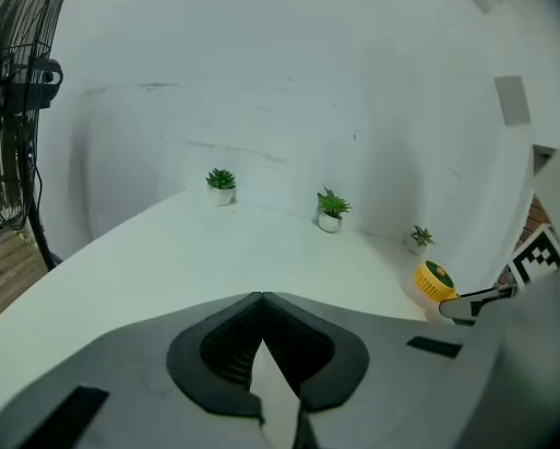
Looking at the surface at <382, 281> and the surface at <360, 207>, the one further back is the surface at <360, 207>.
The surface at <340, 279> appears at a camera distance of 0.268 metres.
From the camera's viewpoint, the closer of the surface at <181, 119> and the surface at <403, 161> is the surface at <181, 119>.
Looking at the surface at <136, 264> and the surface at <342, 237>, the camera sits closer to the surface at <136, 264>.
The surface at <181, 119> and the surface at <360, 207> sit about 0.542 metres from each other.
